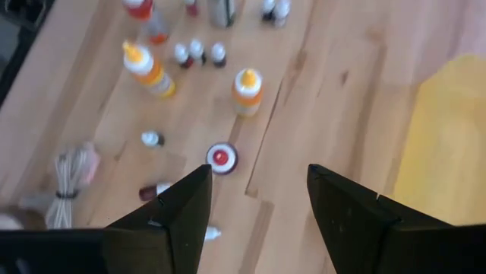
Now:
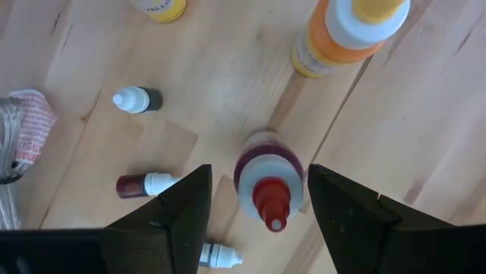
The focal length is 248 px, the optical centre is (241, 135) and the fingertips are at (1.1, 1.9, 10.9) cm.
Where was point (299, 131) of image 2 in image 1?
[245, 148]
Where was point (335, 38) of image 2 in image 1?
[241, 95]
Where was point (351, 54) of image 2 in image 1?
[251, 101]
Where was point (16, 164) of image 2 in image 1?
[78, 186]
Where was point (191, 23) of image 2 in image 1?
[178, 98]
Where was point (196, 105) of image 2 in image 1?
[184, 141]
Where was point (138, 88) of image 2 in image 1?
[154, 132]
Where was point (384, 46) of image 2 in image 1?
[281, 97]
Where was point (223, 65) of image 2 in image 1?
[197, 118]
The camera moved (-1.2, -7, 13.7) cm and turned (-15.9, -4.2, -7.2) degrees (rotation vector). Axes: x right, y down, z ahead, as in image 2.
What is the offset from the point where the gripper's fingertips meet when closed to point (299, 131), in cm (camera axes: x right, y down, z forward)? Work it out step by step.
Same point in image 1: (245, 148)
Lens distortion: small
Corrected for the turn = (245, 148) rotated by (15.9, 4.2, 7.2) degrees = (266, 80)
Disparity in y = 80 - 131 = -51 px
Pixels from centre = 80 - 135 = -55 px
Depth = (focal length * move down - pixels from centre * move ahead) / disparity = (248 * (-7) - (-55) * 13.7) / (-51) = (-1736 - (-753.5)) / (-51) = -982.5 / (-51) = 19.3 cm
Right of the camera = (x - centre x) * depth / focal length = (299 - 241) * 19.3 / 248 = 4.5 cm
Down from the camera = (y - centre y) * depth / focal length = (131 - 135) * 19.3 / 248 = -0.3 cm
From the fingertips = (right, down, depth) - fingertips = (4.5, -0.3, 19.3) - (1.1, 1.9, 10.9) = (3.4, -2.2, 8.4) cm
Would the fingertips close on that exact spot? no
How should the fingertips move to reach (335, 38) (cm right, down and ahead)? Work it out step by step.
Same point in image 1: (241, 95)
Lens distortion: small
Corrected for the turn = (241, 95) rotated by (15.9, 4.2, 7.2) degrees = (270, 20)
Disparity in x = 270 - 335 = -65 px
Pixels from centre = 270 - 241 = 29 px
Depth = (focal length * move right - pixels from centre * move ahead) / disparity = (248 * (-1.2) - 29 * 13.7) / (-65) = (-297.6 - 397.3) / (-65) = -694.9 / (-65) = 10.7 cm
Right of the camera = (x - centre x) * depth / focal length = (335 - 241) * 10.7 / 248 = 4.1 cm
Down from the camera = (y - centre y) * depth / focal length = (38 - 135) * 10.7 / 248 = -4.2 cm
From the fingertips = (right, down, depth) - fingertips = (4.1, -4.2, 10.7) - (1.1, 1.9, 10.9) = (3.0, -6.1, -0.2) cm
Would the fingertips close on that exact spot? no
